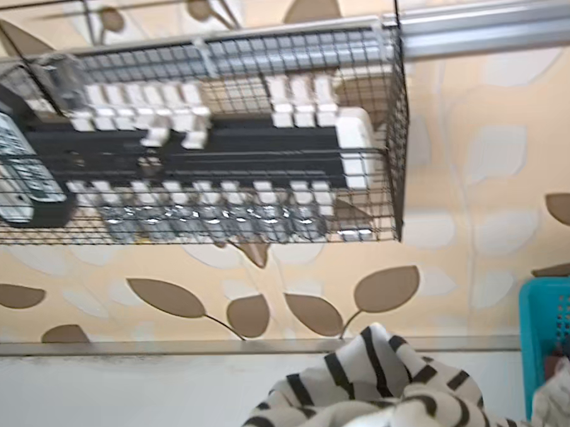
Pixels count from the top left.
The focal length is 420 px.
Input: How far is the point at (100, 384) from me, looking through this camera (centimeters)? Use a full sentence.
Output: The point at (100, 384) is at a depth of 73.0 centimeters.
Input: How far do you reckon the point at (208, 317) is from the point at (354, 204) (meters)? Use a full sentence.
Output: The Euclidean distance from the point at (208, 317) to the point at (354, 204) measures 0.473 meters.
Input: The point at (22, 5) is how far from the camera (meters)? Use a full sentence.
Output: From the lens, the point at (22, 5) is about 0.450 meters away.
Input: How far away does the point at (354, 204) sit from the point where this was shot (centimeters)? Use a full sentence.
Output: Relative to the camera, the point at (354, 204) sits at a depth of 29.6 centimeters.
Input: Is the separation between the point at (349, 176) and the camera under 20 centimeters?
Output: No
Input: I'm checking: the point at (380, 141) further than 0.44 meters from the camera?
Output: No
